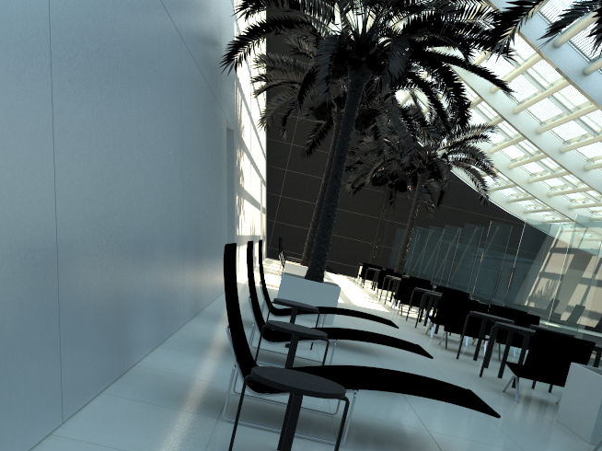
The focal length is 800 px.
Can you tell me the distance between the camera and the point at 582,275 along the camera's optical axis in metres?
13.2

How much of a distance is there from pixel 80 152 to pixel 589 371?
5533mm

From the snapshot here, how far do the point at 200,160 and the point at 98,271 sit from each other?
6064 millimetres

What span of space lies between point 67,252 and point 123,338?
5.24ft

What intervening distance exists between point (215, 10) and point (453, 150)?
1494cm

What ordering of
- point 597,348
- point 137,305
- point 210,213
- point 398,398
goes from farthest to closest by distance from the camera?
point 210,213, point 597,348, point 398,398, point 137,305

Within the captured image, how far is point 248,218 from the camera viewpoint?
22.8m

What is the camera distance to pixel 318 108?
1932 cm

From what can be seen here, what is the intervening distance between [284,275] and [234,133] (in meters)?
5.41

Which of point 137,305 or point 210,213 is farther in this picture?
point 210,213

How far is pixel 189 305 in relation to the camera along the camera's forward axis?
32.2ft

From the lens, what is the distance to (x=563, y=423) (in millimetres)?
8232

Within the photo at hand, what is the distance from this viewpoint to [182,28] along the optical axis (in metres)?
9.60

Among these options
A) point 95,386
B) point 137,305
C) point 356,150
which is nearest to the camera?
point 95,386

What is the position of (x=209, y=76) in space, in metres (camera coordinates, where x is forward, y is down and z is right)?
(12.56, -2.22, -1.39)

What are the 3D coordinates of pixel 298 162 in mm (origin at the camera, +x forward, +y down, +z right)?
(38453, -2895, -117)

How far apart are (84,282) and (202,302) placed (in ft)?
21.2

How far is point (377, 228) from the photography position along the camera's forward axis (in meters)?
35.3

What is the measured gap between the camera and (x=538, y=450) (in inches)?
260

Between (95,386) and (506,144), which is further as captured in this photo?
(506,144)

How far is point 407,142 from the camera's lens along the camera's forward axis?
19.0 meters

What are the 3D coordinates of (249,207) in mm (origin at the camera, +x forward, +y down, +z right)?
(23822, -498, -1504)

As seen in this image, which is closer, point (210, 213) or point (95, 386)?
point (95, 386)
